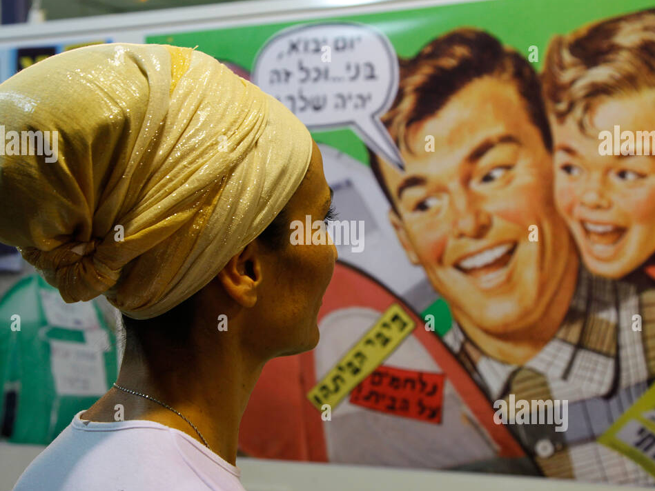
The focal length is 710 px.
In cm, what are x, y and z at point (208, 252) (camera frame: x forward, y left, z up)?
(99, 17, -1)

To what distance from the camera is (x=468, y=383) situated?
82.7 inches

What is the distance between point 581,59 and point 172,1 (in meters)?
2.89

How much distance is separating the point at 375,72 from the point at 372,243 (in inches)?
21.0

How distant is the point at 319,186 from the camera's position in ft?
3.75

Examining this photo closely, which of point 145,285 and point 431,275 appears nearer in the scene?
point 145,285

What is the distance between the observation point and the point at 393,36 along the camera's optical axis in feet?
7.26

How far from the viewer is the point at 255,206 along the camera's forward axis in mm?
1011

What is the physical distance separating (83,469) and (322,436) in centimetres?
137

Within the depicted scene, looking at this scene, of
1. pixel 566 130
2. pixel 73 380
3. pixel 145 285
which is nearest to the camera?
pixel 145 285

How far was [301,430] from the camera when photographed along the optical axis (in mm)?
2273

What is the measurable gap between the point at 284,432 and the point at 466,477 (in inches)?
23.6

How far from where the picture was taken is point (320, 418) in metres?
2.26

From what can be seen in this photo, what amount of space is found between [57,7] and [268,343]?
126 inches

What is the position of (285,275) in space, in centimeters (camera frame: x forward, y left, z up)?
(113, 7, -5)

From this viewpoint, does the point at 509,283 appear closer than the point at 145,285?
No

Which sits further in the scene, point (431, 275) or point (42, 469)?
point (431, 275)

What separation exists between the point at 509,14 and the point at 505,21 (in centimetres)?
2

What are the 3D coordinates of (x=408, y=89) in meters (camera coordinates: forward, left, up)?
(2.20, -0.25, 0.48)

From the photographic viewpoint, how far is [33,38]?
103 inches

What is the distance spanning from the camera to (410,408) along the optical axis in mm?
2153

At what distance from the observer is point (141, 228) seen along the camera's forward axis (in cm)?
94

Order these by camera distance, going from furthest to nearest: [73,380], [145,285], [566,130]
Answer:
[73,380] > [566,130] > [145,285]
